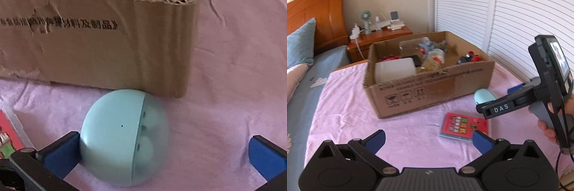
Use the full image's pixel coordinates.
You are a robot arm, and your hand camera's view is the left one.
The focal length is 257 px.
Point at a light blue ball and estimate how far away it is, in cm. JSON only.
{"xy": [125, 137], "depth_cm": 13.1}
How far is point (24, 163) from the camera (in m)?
0.08
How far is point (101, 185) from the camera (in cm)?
13.5
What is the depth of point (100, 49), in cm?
13.5
